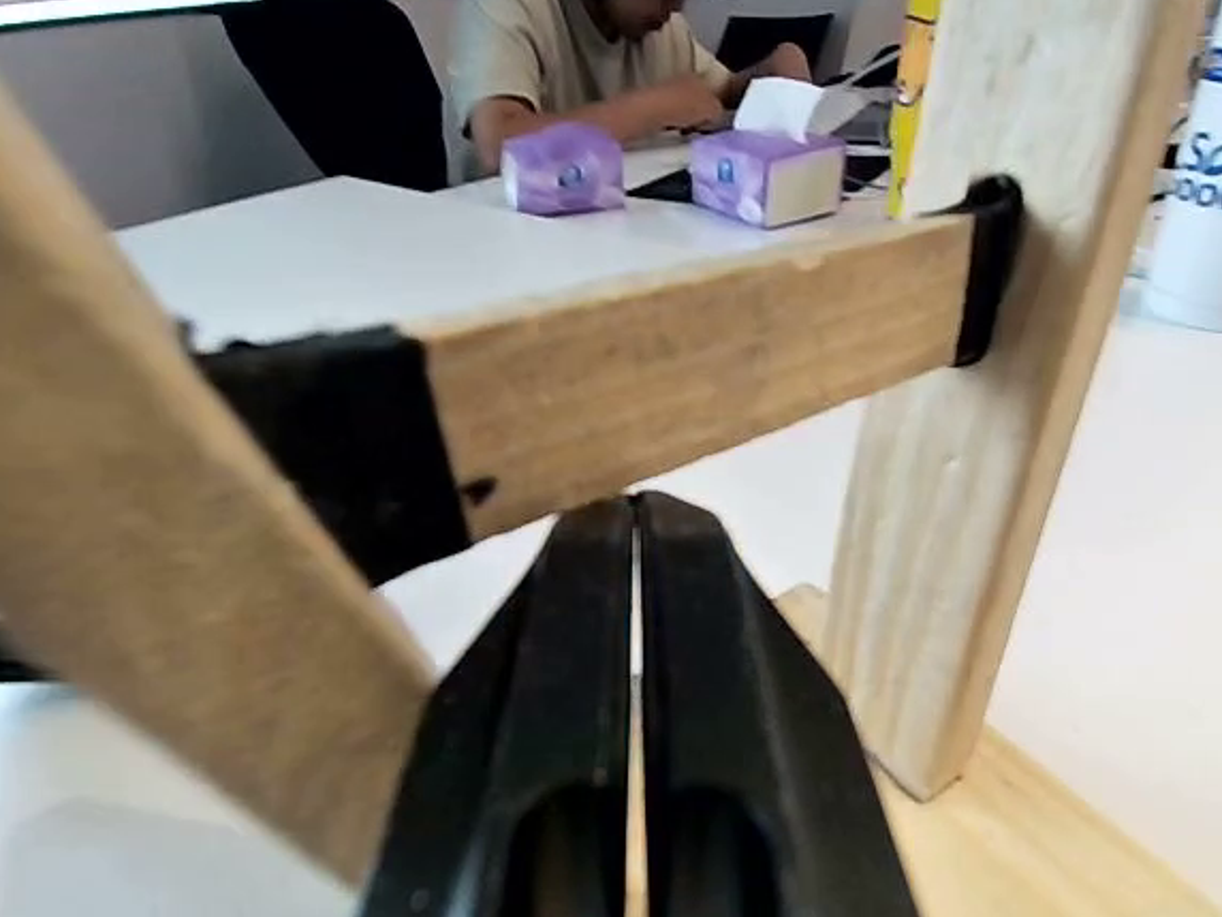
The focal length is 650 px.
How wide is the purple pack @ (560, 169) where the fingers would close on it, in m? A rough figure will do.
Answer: around 0.09 m
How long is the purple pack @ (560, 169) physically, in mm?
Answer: around 125 mm
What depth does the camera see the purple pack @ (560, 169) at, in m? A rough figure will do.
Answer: around 0.67 m
